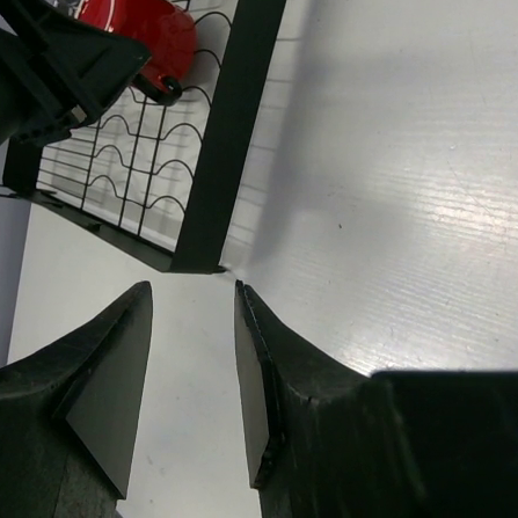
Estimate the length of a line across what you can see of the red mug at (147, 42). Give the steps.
Real size ≈ 11.6 cm
Edge pixels: (78, 3), (189, 66)
Apparent size = √((189 - 78)² + (66 - 3)²) = 128 px
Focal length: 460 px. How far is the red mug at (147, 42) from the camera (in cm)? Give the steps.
Depth = focal length × real size / apparent size = 460 × 11.6 / 128 = 41.7 cm
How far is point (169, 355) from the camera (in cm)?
46.2
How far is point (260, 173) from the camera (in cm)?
39.4
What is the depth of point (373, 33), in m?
0.328
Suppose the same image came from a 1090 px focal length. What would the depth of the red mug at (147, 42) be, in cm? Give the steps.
Depth = focal length × real size / apparent size = 1090 × 11.6 / 128 = 98.8 cm
